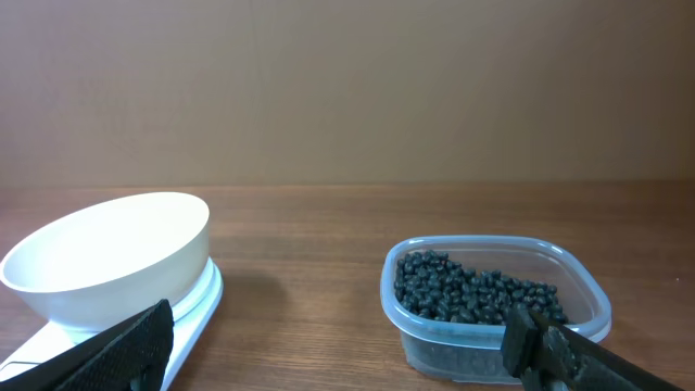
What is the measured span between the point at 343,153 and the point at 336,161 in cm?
2.0

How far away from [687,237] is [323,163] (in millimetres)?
517

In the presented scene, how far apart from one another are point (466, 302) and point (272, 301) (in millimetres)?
202

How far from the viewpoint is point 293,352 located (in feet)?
1.03

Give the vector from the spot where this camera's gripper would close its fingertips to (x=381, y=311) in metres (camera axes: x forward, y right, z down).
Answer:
(0.259, 0.038, 0.082)

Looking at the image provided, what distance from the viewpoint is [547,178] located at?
59.9cm

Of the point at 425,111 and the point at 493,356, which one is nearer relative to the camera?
the point at 493,356

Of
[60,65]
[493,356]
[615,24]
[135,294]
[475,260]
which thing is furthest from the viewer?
[60,65]

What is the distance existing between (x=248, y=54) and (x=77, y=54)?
1.003 ft

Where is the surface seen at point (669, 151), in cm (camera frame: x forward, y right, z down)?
(55.6, 52.0, -6.9)

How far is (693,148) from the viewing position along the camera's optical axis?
550 millimetres

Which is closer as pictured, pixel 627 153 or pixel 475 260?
pixel 475 260

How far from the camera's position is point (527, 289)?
0.31 m

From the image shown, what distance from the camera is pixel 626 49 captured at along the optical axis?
504 mm

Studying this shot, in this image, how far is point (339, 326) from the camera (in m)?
0.34

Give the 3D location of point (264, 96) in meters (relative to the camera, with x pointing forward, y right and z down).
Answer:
(0.595, -0.134, -0.167)

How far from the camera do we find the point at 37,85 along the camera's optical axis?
2.081 feet

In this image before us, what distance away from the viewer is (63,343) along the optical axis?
0.31 m

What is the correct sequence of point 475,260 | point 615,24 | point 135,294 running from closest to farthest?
1. point 135,294
2. point 475,260
3. point 615,24

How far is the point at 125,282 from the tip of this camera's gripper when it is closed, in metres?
0.24

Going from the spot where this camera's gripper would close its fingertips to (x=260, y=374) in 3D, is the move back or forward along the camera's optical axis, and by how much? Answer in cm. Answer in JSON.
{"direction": "forward", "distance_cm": 20.2}

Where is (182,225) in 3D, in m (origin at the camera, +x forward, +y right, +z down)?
(0.392, -0.180, 0.034)

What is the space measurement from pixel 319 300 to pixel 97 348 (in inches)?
12.52

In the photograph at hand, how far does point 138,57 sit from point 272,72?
0.761 feet

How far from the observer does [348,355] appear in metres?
0.31

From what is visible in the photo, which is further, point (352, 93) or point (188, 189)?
point (188, 189)

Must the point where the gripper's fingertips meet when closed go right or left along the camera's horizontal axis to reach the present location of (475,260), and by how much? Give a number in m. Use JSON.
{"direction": "right", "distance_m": 0.123}
